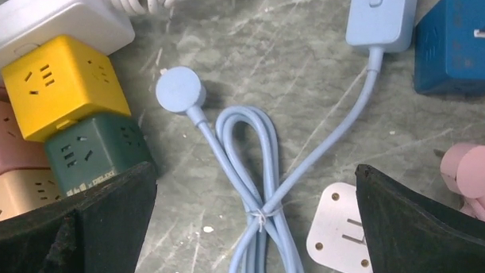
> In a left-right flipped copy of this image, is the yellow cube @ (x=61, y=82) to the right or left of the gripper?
right
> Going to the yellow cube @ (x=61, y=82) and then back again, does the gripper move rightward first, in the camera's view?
no
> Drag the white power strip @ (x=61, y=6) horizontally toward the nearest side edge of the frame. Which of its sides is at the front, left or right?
left
